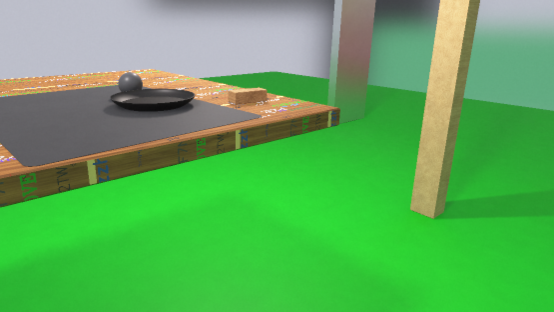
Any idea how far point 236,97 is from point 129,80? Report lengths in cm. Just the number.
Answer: 19.5
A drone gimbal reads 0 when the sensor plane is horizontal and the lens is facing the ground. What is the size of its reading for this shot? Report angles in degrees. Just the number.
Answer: 71
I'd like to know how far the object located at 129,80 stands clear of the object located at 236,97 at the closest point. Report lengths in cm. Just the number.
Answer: 16.3
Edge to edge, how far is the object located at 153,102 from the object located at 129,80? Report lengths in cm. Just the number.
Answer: 1.1
